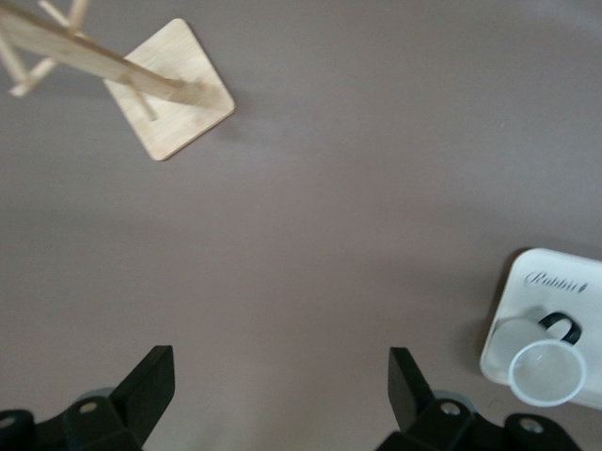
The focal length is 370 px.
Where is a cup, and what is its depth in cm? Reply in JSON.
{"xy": [542, 365], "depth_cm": 54.5}
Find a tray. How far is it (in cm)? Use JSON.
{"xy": [548, 281], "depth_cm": 54.7}
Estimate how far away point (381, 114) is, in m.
0.542
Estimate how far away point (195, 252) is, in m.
0.613
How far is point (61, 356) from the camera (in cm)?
67.9
